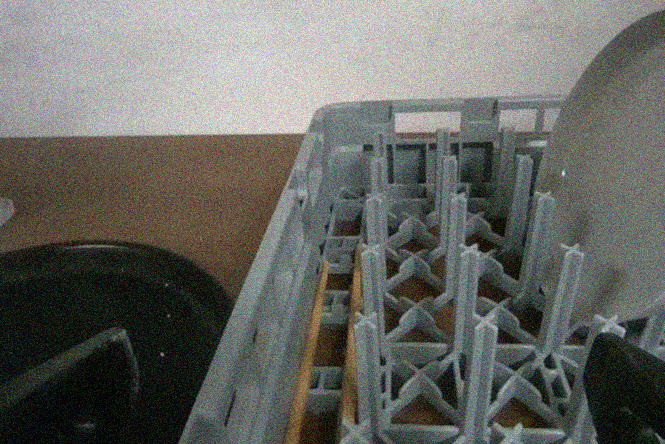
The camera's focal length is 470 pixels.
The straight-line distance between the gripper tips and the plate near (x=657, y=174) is 247 mm.
